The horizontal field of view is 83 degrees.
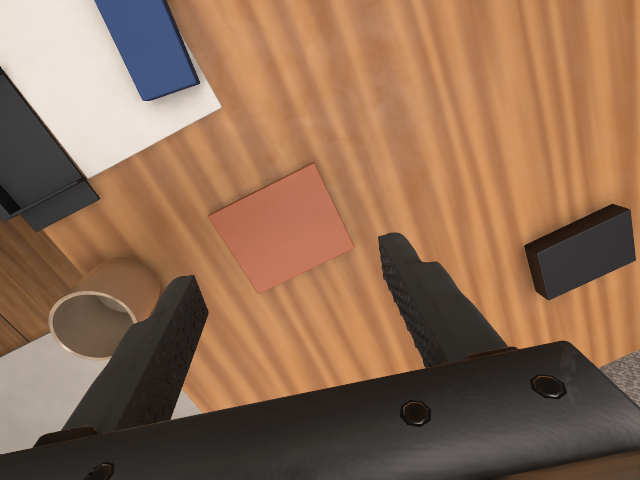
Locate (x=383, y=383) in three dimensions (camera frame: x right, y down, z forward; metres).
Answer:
(0.011, 0.025, 0.062)

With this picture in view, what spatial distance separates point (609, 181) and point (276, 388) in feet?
1.907

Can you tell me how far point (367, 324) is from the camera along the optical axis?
550 mm

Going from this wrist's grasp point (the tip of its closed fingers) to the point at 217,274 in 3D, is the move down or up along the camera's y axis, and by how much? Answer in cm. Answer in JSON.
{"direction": "down", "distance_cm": 3.2}

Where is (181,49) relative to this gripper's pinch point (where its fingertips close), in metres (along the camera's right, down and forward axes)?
(-0.127, -0.207, 0.210)

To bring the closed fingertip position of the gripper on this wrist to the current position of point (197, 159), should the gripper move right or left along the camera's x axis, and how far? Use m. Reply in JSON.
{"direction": "left", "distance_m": 0.134}

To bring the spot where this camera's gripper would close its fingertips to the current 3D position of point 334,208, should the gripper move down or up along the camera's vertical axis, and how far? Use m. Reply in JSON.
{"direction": "up", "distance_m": 0.056}

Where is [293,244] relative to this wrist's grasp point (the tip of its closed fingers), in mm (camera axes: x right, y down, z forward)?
(-23, -9, 325)

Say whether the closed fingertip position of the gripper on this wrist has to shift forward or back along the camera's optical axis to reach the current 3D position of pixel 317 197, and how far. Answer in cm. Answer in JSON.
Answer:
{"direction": "forward", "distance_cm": 30.6}

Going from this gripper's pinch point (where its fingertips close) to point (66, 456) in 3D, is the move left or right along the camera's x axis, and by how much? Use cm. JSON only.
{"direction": "left", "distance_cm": 3.1}

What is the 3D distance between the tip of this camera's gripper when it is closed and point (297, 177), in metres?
0.307

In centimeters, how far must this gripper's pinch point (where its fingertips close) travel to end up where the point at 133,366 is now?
6.8

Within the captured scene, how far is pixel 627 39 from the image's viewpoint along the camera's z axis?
43.9cm

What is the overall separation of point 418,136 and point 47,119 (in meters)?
0.426

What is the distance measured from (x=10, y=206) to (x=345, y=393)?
1.640ft

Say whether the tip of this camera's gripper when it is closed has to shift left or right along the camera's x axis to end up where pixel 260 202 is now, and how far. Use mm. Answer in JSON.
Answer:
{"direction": "left", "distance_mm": 62}

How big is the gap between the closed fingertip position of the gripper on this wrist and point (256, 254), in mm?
332

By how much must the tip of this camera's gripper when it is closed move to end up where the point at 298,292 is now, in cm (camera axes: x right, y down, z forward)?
(-1.9, 6.0, 36.3)

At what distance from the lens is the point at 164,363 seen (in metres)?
0.109

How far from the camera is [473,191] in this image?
19.25 inches
